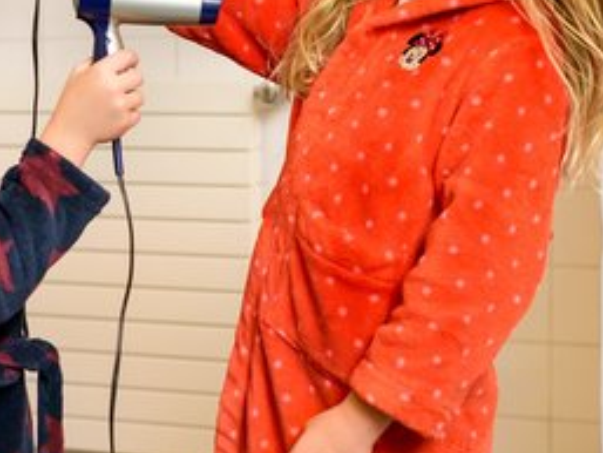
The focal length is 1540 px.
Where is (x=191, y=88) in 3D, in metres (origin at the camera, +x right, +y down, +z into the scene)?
(-0.23, -0.28, 3.15)

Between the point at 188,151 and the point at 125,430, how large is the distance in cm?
62

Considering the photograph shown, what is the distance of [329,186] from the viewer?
1.64 metres

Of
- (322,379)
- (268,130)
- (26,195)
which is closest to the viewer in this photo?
(26,195)

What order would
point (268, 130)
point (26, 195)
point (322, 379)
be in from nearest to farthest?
point (26, 195), point (322, 379), point (268, 130)

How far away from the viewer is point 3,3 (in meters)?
3.31

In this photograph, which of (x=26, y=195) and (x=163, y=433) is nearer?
(x=26, y=195)

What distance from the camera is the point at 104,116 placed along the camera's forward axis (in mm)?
1447

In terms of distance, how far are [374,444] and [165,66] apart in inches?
68.8

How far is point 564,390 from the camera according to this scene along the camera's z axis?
10.3 feet

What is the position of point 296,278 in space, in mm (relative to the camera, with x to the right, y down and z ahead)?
(-6, 55, 1664)

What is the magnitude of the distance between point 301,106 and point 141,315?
61.3 inches

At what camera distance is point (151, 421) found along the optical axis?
10.7 feet

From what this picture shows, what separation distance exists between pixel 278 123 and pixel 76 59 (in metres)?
0.46

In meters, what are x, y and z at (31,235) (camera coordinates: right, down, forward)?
(-0.25, 0.01, 1.39)

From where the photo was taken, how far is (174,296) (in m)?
3.22

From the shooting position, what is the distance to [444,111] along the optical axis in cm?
158

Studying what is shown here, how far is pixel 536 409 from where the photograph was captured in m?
3.16

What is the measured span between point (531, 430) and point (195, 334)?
70 cm

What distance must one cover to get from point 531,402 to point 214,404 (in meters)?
0.64

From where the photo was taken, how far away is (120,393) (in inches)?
130
